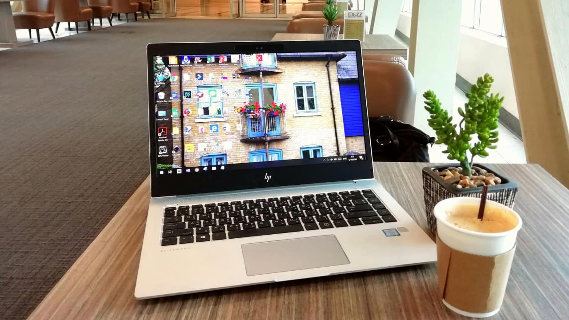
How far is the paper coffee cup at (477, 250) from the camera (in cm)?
57.5
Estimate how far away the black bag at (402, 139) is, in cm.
165.0
